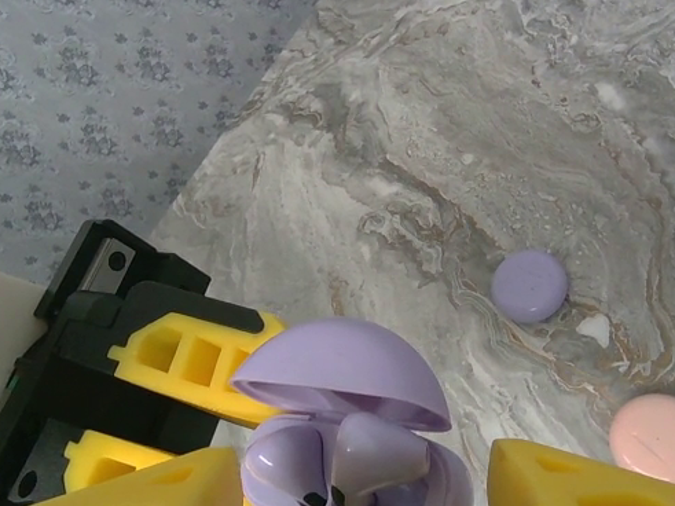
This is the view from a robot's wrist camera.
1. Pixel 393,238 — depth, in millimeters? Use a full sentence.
Pixel 393,238 sits 453 millimeters from the camera.
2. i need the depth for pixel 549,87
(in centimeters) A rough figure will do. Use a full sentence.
The distance from the camera to pixel 549,87 is 42 centimeters.
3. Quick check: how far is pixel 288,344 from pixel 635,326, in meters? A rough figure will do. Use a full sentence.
Going straight from pixel 288,344 to pixel 635,326 covers 0.28 meters.
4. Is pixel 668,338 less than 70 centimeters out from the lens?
Yes.
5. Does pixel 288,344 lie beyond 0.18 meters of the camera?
No.
